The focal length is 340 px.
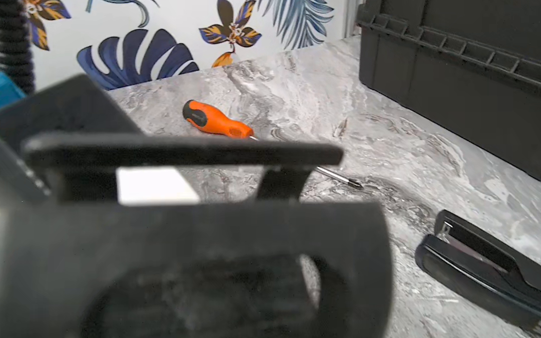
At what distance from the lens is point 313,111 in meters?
0.496

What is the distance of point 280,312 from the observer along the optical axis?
64mm

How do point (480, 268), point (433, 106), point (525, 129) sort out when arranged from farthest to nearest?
point (433, 106) → point (525, 129) → point (480, 268)

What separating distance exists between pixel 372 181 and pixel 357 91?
0.218 metres

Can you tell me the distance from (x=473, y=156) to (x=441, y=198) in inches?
3.74

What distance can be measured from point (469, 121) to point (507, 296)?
234 mm

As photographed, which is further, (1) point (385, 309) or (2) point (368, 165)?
(2) point (368, 165)

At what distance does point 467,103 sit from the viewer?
401 millimetres

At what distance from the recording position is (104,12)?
22.45 inches

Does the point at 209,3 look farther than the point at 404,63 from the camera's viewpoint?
Yes

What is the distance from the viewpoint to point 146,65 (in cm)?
64.8

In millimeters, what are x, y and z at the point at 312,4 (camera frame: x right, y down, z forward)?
(96, -354, 752)

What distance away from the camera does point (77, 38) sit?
1.877ft

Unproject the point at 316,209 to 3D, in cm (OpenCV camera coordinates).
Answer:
(0.8, 0.6, 5.9)

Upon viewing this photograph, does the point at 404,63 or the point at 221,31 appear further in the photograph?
the point at 221,31

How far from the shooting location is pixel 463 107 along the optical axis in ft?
1.341

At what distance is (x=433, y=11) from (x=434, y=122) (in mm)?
136

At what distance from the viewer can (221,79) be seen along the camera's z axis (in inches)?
23.17

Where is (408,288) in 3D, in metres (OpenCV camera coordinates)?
(0.110, 0.088, 0.272)

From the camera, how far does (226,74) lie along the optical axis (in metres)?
0.609

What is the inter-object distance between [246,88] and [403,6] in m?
0.261

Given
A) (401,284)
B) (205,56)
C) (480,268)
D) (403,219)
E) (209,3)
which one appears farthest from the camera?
(205,56)

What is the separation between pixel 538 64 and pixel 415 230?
0.634ft
